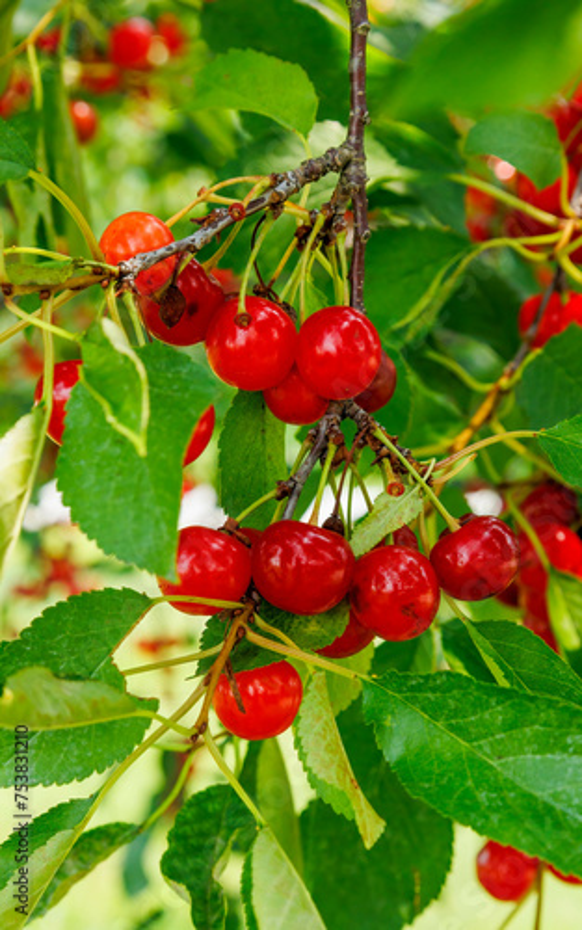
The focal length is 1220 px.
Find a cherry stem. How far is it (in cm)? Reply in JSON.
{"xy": [419, 480], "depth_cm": 24.6}
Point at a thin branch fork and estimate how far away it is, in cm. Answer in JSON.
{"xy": [253, 207], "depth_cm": 25.2}
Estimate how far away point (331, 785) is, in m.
0.237
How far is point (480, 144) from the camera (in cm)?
33.1
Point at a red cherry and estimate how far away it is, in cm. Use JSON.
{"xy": [302, 568], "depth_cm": 22.9}
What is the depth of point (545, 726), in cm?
22.3
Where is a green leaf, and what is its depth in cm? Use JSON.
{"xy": [132, 475], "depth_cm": 20.0}
